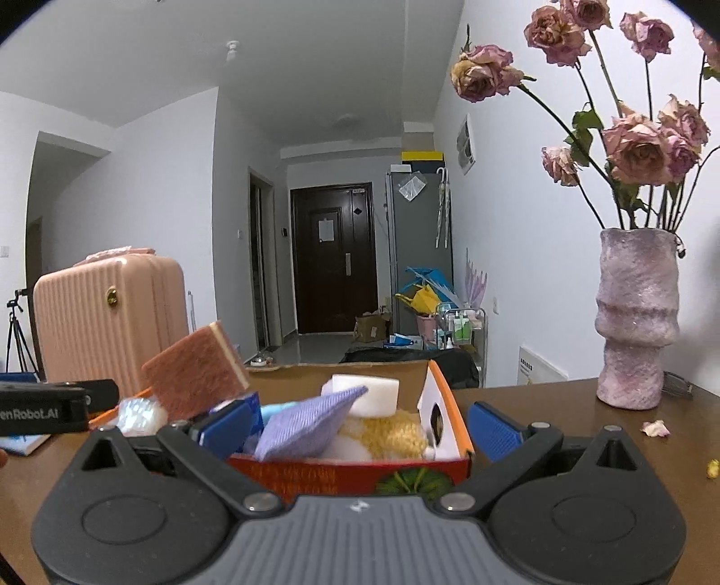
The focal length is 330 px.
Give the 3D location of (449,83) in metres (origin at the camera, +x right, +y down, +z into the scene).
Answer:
(0.698, -1.913, 2.084)

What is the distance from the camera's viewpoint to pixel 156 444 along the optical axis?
7.7 centimetres

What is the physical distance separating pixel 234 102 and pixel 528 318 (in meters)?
3.222

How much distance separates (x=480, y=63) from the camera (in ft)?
0.698

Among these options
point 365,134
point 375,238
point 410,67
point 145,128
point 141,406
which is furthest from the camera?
point 375,238

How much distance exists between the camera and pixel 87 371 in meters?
0.396

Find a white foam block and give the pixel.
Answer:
(374, 394)

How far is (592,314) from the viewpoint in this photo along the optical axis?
2.503 feet

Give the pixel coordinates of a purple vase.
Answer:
(637, 320)

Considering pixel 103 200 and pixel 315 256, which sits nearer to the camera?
pixel 103 200

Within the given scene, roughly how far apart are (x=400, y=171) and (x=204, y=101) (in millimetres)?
1928

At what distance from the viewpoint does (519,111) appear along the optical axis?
1029mm

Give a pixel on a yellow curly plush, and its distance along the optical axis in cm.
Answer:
(392, 437), 27.5 cm

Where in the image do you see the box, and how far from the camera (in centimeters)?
(351,473), 19.7 centimeters

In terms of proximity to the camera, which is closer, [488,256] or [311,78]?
[488,256]

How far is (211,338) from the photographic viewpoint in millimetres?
279

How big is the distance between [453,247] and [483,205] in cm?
100.0

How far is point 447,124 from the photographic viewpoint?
243.6 cm

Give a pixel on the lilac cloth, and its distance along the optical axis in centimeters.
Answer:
[306, 423], 20.8 centimeters

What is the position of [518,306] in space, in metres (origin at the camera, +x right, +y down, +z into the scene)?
(0.692, -0.080, 1.366)

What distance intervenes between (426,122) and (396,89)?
24.48 inches

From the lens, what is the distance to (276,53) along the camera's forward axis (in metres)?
1.926
